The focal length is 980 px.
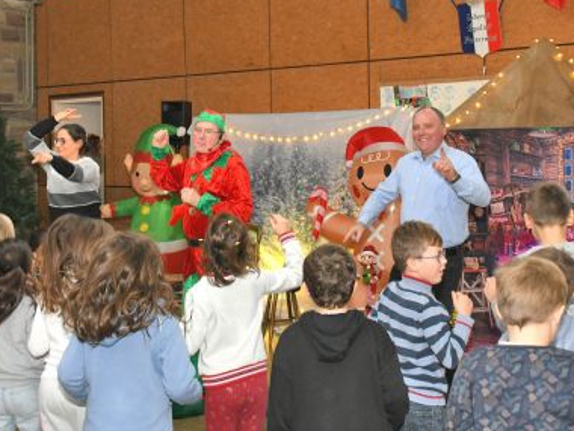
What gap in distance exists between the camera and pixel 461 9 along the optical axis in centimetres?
734

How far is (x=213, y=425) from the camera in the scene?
351cm

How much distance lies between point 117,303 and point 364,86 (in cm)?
570

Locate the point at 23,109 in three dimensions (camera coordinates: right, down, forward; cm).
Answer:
(-300, -120, 1112)

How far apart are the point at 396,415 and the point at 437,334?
417 mm

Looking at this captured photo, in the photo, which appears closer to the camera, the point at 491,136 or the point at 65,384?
the point at 65,384

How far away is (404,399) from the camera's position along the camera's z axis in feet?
9.14

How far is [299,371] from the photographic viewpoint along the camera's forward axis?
2.77m

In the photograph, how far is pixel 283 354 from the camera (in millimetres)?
2803

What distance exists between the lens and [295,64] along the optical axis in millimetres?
8679

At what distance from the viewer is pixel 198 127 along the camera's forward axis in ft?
17.3

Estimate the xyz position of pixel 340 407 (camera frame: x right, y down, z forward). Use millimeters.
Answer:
(151, 539, 2746)

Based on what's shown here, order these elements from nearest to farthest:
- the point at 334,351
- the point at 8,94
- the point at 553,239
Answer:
the point at 334,351
the point at 553,239
the point at 8,94

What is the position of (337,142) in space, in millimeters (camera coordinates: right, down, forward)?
(376, -539, 7257)

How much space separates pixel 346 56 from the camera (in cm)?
829

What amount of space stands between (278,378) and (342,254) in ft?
1.33

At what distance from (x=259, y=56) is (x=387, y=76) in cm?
146

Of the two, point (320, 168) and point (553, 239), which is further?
point (320, 168)

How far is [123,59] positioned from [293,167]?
3441mm

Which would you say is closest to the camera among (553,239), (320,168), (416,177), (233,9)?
(553,239)

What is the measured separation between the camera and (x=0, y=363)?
143 inches

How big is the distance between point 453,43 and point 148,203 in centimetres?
300

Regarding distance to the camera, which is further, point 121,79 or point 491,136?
point 121,79
